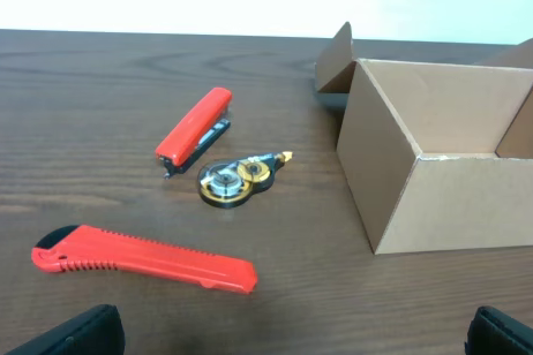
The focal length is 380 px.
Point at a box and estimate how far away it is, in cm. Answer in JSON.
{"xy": [488, 164], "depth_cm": 23.8}
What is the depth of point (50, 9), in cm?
50.2
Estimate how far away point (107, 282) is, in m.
0.249
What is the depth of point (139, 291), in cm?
24.8
